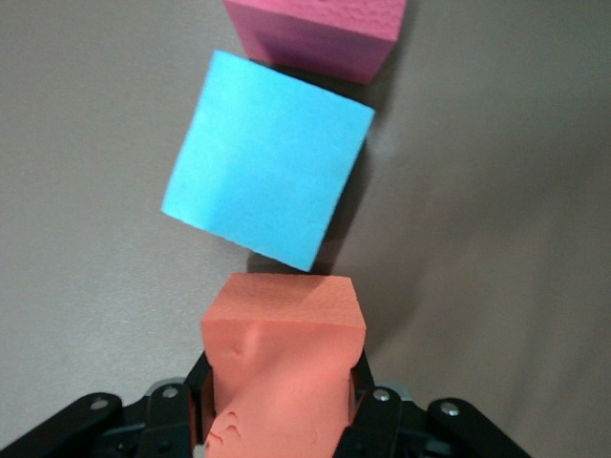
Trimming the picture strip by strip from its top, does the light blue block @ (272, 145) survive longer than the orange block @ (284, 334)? no
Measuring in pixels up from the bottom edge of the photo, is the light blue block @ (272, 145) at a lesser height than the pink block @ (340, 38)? yes
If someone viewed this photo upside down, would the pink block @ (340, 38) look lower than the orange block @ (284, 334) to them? yes
